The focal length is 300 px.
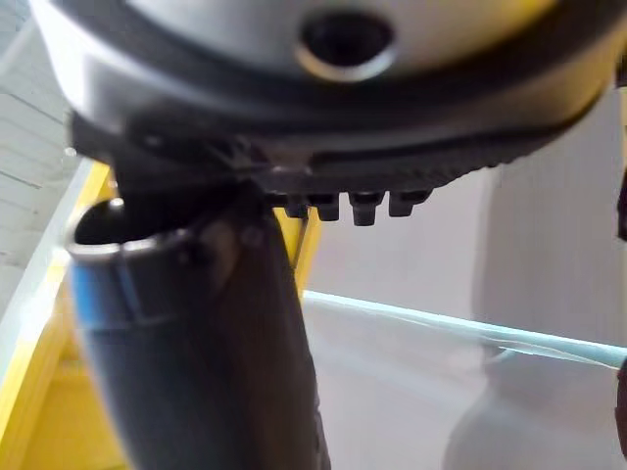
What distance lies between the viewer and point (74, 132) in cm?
4.5

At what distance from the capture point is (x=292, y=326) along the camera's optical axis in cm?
6.2

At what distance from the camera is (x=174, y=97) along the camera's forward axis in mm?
40

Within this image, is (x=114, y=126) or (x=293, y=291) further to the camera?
(x=293, y=291)

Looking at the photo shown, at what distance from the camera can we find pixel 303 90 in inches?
1.56

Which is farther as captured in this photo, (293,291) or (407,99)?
(293,291)

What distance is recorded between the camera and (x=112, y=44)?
0.04m

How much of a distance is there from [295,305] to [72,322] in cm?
15.2

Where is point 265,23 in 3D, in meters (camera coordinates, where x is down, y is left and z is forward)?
(-0.027, 0.007, 0.037)

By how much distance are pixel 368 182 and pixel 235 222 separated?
25mm

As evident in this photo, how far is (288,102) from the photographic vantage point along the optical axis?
40 millimetres

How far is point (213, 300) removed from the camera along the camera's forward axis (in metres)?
0.05

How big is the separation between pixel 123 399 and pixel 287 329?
1.17 inches

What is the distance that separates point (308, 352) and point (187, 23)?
6.3 cm

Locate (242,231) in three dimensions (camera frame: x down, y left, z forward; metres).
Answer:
(-0.001, 0.013, 0.050)

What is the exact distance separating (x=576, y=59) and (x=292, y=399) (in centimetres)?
7.5

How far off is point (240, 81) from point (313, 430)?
7.3cm

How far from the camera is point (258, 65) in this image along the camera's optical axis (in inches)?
1.53

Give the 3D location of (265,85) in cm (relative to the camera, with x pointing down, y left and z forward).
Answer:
(-2.1, 0.7, 4.0)

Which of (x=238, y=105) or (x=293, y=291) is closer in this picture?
(x=238, y=105)

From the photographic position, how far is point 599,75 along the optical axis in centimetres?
4.6
